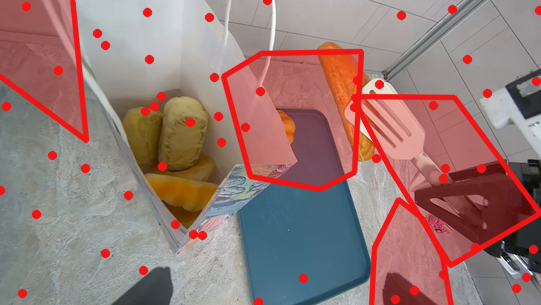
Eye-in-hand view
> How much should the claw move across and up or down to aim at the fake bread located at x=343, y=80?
Translate 78 mm right and 31 mm up.
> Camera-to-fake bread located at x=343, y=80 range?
Its depth is about 268 mm.
